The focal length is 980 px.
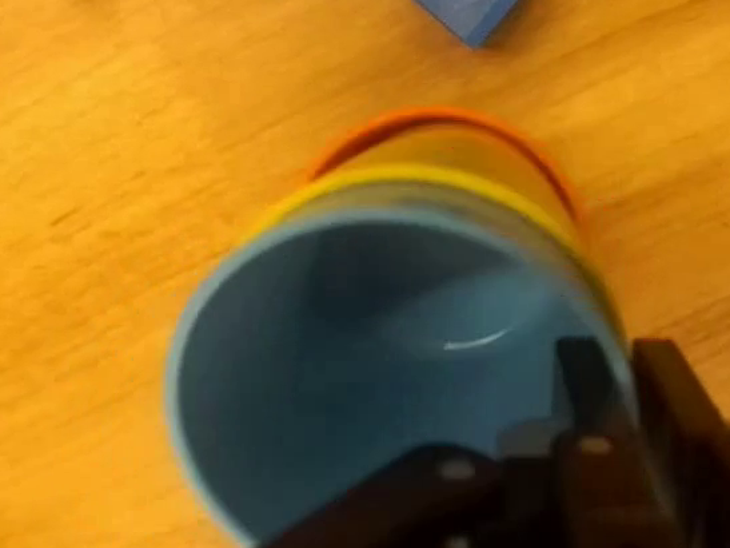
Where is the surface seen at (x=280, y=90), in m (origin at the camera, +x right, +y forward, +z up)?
(-0.026, 0.316, 0.059)

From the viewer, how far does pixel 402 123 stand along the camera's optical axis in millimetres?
313

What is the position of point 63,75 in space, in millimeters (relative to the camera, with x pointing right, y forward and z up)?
(-97, 325, 64)

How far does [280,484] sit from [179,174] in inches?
6.64

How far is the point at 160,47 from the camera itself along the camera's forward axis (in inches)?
12.52

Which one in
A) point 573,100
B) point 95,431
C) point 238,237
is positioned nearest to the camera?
point 573,100

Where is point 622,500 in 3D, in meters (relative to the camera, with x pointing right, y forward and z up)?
(0.030, 0.110, -0.026)

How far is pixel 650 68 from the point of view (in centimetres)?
29.9

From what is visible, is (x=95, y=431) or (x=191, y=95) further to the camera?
(x=95, y=431)

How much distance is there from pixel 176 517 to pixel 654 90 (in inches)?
8.85

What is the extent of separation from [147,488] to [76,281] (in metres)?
0.08

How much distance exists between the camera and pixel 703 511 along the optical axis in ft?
0.42

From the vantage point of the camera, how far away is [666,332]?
32.0 centimetres

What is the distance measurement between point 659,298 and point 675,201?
33mm

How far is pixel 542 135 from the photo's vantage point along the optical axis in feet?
1.01

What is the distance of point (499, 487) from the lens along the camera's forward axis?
119 millimetres

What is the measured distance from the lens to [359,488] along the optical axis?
0.12 metres

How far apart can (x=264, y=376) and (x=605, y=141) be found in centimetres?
16.2

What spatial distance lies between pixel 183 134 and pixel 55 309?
7.8 cm

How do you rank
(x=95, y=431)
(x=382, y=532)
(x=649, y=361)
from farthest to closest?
1. (x=95, y=431)
2. (x=649, y=361)
3. (x=382, y=532)

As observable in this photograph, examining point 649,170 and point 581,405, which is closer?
point 581,405

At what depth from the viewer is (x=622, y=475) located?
0.12 meters

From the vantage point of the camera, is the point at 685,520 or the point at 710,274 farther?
the point at 710,274
